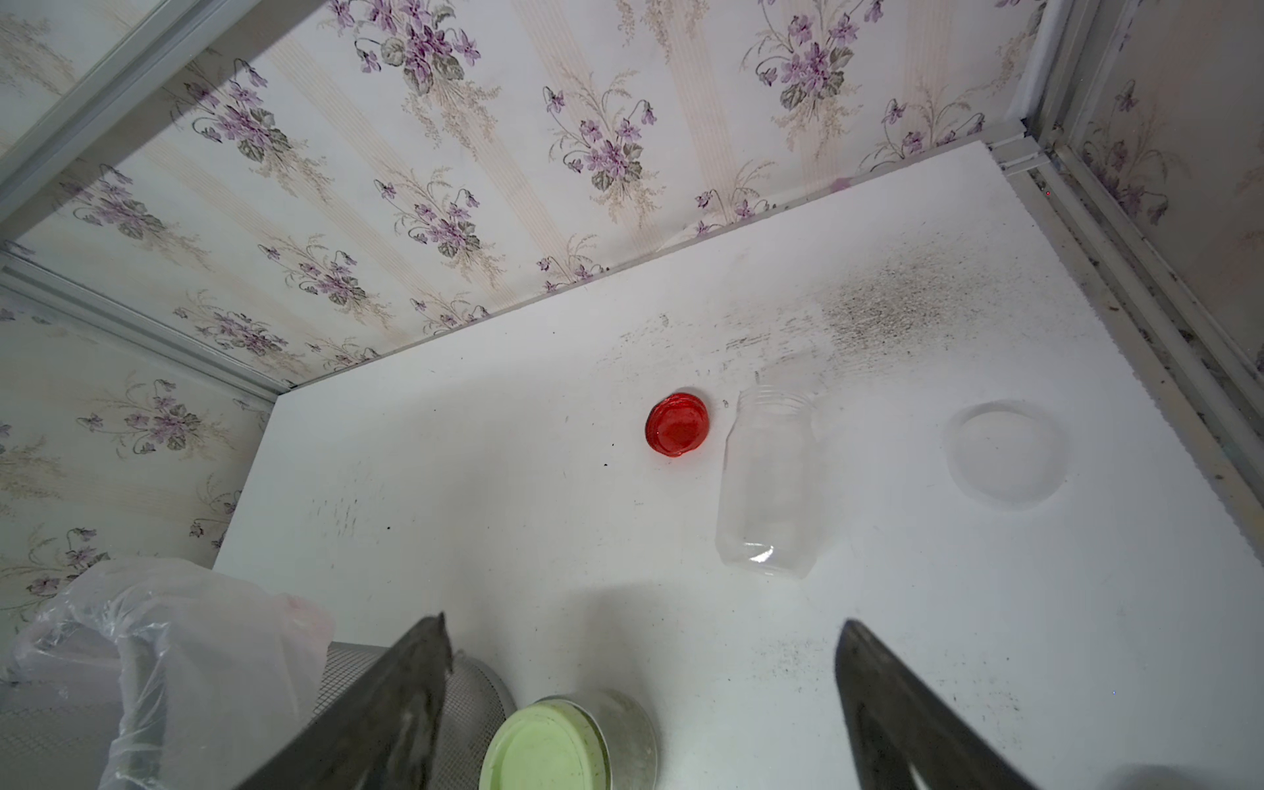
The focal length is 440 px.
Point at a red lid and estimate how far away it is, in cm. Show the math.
Location: (678, 423)
Edges: (648, 442), (705, 408)
Apparent span = √((705 − 648)² + (442 − 408)²) = 66 px
Actual span ≈ 6.5 cm
Depth = focal length × actual span / apparent span = 440 × 6.5 / 66 = 43.3 cm
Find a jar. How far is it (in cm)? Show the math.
Location: (765, 528)
Edges: (764, 573), (782, 390)
Apparent span = √((782 − 764)² + (573 − 390)²) = 184 px
Actual span ≈ 15.4 cm
Depth = focal length × actual span / apparent span = 440 × 15.4 / 184 = 36.8 cm
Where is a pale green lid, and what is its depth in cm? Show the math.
Location: (546, 752)
Edges: (490, 744), (602, 744)
Apparent span = 602 − 490 = 112 px
Actual span ≈ 7.1 cm
Depth = focal length × actual span / apparent span = 440 × 7.1 / 112 = 27.9 cm
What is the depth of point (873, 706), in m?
0.077
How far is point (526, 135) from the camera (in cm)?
48.1
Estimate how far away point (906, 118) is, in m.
0.474
